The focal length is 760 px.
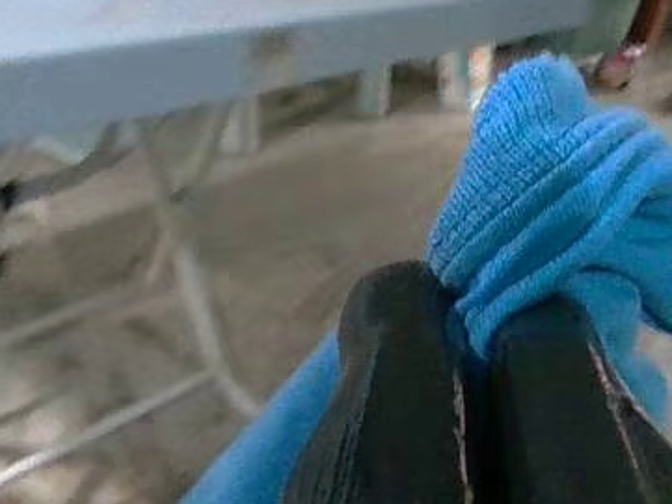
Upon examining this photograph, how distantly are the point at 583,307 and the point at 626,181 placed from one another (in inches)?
0.61

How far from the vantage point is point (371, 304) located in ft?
0.271

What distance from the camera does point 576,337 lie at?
0.245ft

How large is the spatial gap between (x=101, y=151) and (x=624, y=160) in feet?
2.932

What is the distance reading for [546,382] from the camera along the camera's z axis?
0.069 metres

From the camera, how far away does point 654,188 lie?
0.085m

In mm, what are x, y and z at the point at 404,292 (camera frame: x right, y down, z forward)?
(8, 4, 83)

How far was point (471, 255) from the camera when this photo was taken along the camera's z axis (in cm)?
8.3

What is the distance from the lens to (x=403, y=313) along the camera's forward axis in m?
0.079

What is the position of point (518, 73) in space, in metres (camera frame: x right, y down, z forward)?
(0.022, -0.022, 0.092)

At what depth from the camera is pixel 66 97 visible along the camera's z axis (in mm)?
406

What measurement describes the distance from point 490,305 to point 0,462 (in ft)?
3.737

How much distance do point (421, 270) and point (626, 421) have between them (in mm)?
31

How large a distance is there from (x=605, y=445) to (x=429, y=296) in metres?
0.027

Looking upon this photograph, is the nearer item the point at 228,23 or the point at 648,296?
the point at 648,296

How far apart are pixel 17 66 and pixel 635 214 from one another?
0.367 m

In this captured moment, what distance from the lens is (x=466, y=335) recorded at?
0.264ft

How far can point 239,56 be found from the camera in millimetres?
455

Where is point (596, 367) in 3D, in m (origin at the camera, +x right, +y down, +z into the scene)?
(0.025, 0.011, 0.070)
